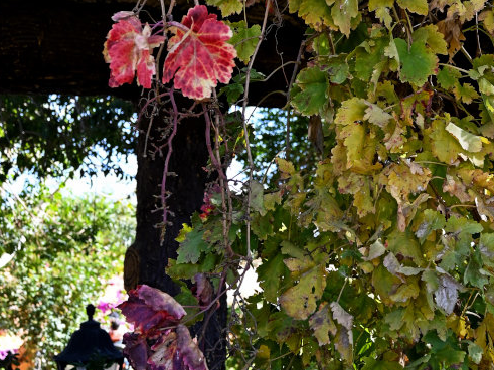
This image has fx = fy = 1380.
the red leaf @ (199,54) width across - 0.10 metres
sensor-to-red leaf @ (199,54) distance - 1.47 metres
